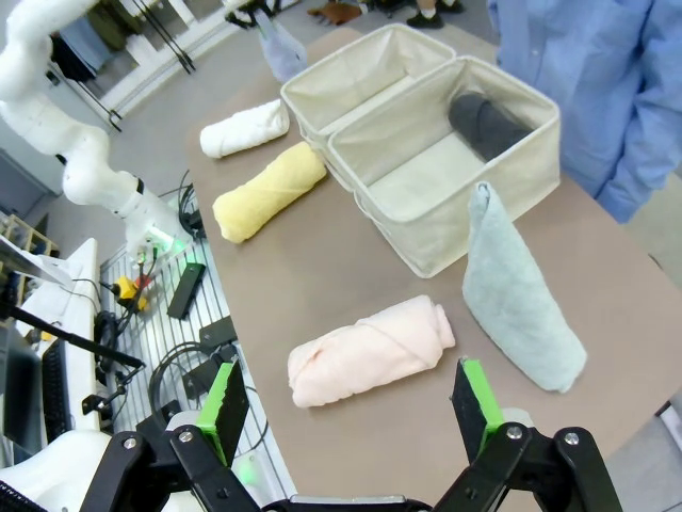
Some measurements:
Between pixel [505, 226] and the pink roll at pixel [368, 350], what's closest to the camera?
pixel [505, 226]

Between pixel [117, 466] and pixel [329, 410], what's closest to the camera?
pixel [117, 466]

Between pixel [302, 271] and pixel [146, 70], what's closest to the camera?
pixel [302, 271]

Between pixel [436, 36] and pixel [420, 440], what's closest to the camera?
pixel [420, 440]

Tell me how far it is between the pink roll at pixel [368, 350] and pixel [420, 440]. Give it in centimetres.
13.8 cm

